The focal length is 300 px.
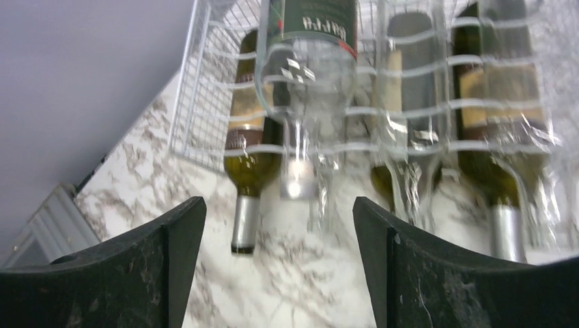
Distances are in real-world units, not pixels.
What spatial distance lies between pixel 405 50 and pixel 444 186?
163 mm

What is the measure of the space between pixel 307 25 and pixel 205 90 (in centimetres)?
30.6

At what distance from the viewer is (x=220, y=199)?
432 millimetres

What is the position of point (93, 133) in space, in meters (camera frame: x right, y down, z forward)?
(-0.354, -0.058, 0.525)

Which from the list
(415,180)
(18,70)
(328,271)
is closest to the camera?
(415,180)

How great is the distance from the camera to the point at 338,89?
251 mm

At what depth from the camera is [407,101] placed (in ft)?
0.969

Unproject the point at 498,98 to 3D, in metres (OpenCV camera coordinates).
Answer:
(0.195, -0.063, 0.277)

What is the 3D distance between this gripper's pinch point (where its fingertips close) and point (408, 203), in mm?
147

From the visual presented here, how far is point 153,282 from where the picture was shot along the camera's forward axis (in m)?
0.093

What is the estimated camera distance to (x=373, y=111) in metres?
0.326

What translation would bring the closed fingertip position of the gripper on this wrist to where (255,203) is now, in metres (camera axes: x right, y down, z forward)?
(-0.038, 0.027, 0.210)

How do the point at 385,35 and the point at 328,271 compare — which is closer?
the point at 385,35

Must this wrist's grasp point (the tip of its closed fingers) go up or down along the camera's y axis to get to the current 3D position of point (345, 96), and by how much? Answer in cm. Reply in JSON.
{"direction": "up", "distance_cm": 7.9}

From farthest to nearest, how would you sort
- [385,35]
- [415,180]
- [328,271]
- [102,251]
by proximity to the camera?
[328,271]
[385,35]
[415,180]
[102,251]

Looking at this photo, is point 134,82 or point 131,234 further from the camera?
point 134,82

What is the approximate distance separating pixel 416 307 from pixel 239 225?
0.292 meters

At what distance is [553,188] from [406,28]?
0.234 meters

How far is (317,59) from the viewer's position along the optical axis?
24.0cm

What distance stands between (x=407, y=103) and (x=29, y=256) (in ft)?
2.151

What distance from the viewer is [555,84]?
1.124ft

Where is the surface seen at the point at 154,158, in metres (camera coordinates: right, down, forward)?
(-0.226, -0.013, 0.490)

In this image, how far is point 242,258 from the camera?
1.309 feet

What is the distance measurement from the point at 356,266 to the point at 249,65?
0.281 m

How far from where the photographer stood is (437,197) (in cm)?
34.7

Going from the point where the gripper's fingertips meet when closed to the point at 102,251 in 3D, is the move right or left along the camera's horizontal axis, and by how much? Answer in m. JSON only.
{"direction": "left", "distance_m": 0.047}
